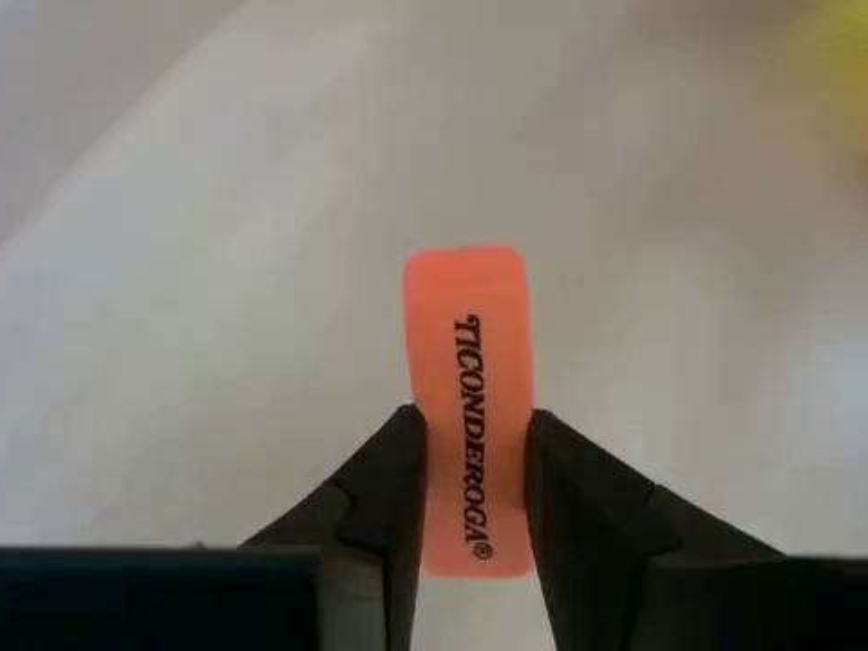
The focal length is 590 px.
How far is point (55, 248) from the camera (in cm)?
16.5
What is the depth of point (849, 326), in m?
0.260
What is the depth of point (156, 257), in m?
0.173
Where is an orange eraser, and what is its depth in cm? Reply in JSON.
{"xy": [465, 283], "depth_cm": 9.1}
